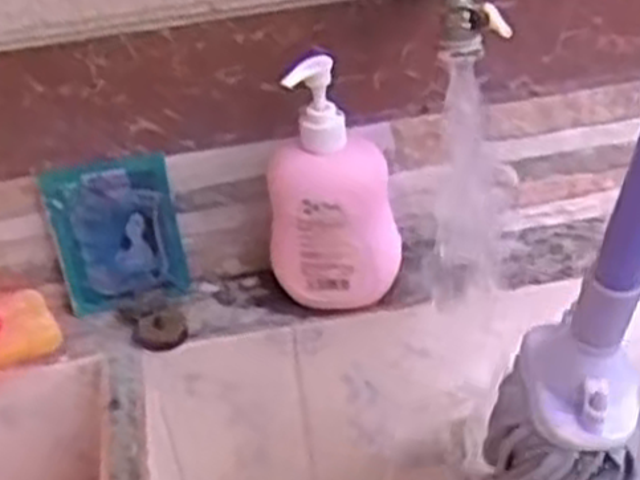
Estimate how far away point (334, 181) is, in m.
0.708
